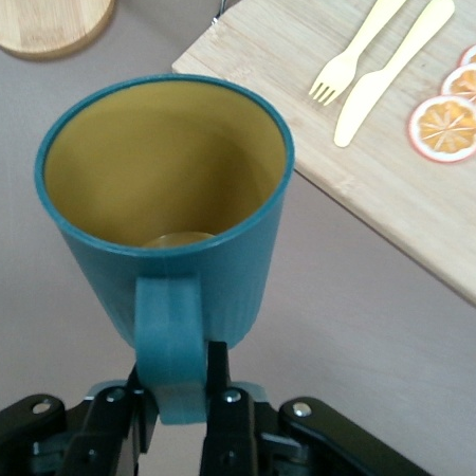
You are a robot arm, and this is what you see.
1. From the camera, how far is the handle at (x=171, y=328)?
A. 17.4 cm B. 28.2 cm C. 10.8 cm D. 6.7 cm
C
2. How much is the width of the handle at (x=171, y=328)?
1.8 cm
